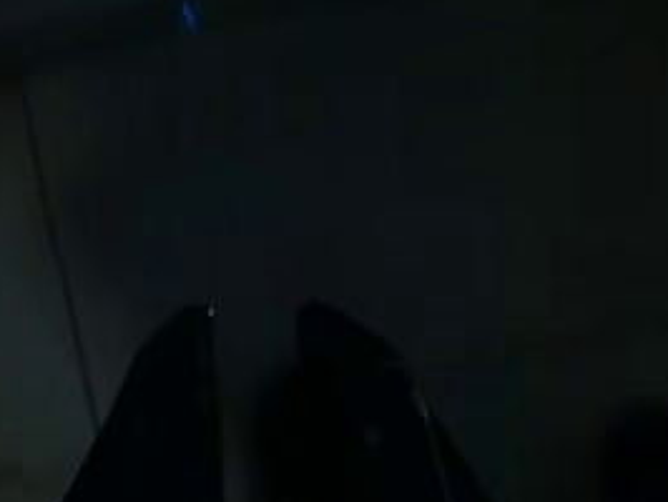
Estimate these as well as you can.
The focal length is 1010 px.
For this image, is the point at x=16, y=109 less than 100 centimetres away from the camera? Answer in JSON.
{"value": true}
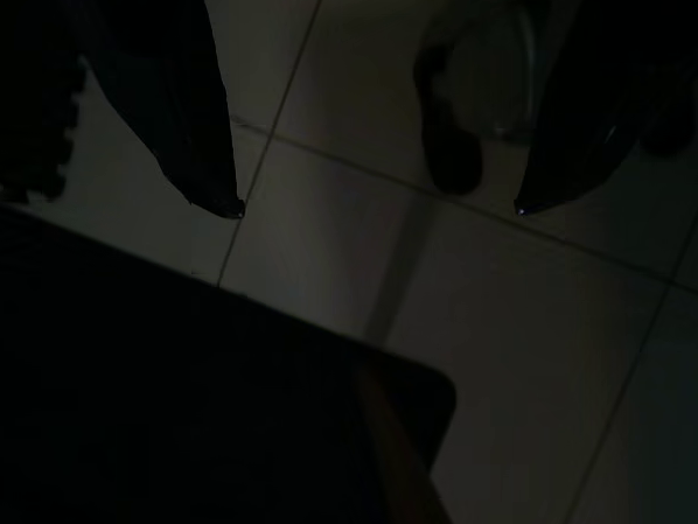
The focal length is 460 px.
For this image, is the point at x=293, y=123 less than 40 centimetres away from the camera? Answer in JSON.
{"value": false}
